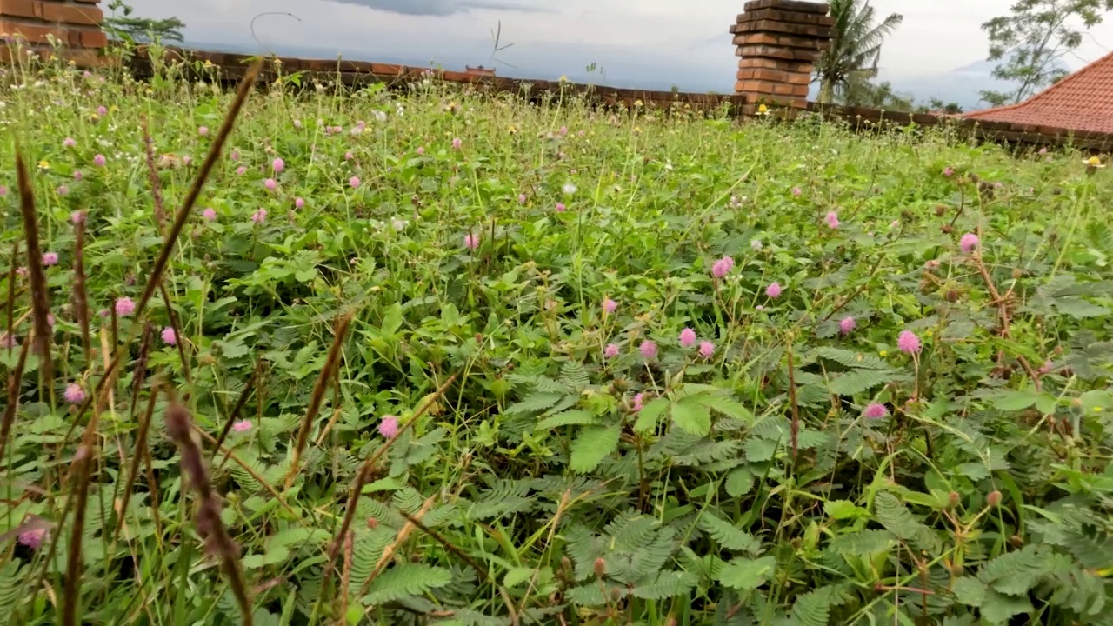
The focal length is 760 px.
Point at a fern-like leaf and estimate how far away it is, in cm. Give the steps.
Position in the image: (406, 582)
Edge pixels: (363, 597), (451, 573)
Size in the image = sqrt((451 - 363)^2 + (597 - 573)^2) = 91 px
Real size ≈ 5.0 cm
Distance = focal length * real size / size in the image = 760 * 5.0 / 91 = 41.8 cm
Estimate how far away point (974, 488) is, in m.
0.475
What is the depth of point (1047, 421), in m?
0.498
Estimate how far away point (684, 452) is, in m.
0.490
